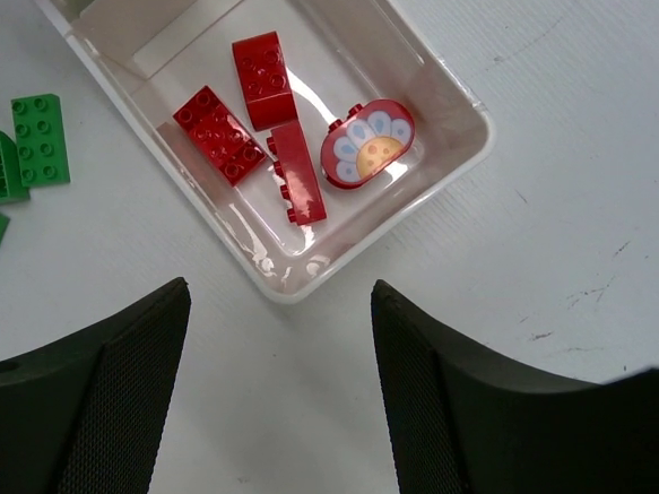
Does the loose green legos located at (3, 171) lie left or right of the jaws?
Left

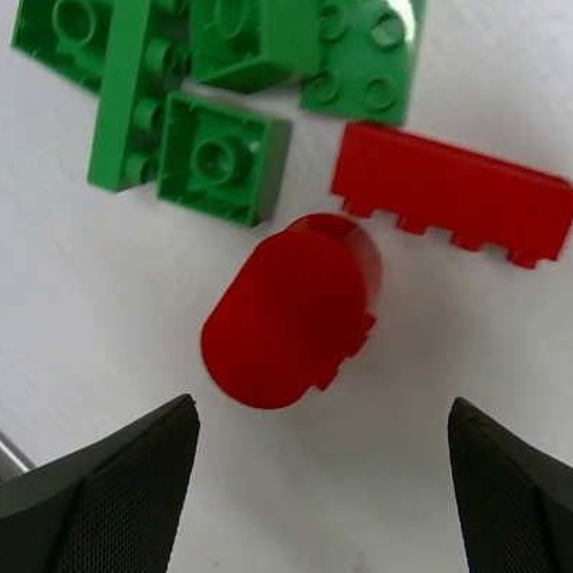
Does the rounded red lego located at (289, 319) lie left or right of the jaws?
Left

